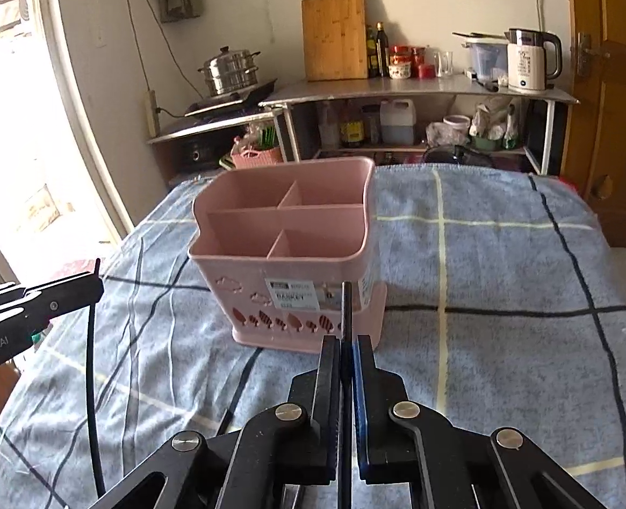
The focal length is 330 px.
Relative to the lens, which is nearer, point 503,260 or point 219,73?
point 503,260

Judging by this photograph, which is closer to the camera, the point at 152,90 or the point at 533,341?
the point at 533,341

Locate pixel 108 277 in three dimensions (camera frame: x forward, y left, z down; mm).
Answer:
(466, 335, 34)

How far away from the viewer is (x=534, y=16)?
942 millimetres

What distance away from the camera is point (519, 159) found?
1.257 meters

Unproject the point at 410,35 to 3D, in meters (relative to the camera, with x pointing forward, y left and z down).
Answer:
(1.229, -0.420, -1.014)

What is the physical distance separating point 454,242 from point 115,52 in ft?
5.271

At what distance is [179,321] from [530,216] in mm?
466

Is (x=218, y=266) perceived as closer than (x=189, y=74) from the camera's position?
Yes

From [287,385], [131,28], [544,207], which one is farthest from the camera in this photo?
[131,28]

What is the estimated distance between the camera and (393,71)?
49.53 inches

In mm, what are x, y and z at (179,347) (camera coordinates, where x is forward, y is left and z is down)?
(321, 143, 97)

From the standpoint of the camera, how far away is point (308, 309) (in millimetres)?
261

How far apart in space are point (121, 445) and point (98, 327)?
194mm

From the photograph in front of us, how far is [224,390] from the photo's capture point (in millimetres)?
275

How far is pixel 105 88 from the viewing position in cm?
112.5

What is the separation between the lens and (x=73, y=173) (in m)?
1.268

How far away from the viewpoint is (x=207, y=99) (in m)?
1.326

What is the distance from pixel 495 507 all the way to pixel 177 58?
6.446 feet

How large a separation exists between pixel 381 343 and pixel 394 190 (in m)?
0.271

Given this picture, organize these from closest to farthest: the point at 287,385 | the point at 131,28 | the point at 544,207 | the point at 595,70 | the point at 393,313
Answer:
the point at 287,385 → the point at 393,313 → the point at 544,207 → the point at 595,70 → the point at 131,28

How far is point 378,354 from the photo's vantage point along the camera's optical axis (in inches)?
10.81
